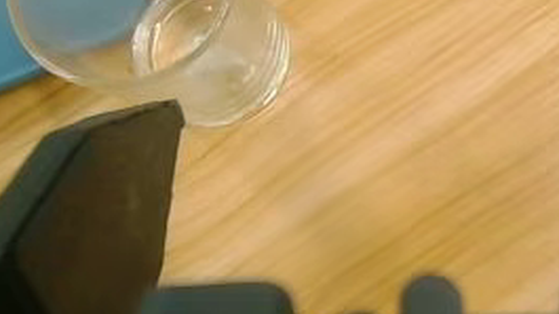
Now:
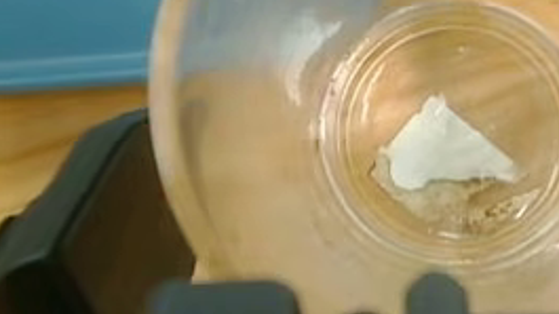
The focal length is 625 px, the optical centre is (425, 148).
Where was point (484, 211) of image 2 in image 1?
[239, 91]
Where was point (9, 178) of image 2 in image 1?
out of view
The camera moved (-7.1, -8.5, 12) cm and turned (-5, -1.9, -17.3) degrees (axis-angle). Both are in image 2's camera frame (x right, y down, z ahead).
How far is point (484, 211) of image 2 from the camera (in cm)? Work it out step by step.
Same point in image 1: (239, 91)
Lens distortion: small
Without the rotation = (239, 91) rotated by (5, 1.9, 17.3) degrees = (292, -13)
Shift in y = -13 - 211 = -224 px
Pixels from centre = -13 - 148 = -161 px
Depth = (focal length × move down - pixels from centre × move ahead) / shift = (625 × (-8.5) - (-161) × 12) / (-224) = (-5312.5 - (-1932)) / (-224) = -3380.5 / (-224) = 15.1 cm
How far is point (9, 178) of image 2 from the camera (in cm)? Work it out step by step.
Same point in image 1: out of view, so can't triangulate
Estimated depth ≈ 15.4 cm
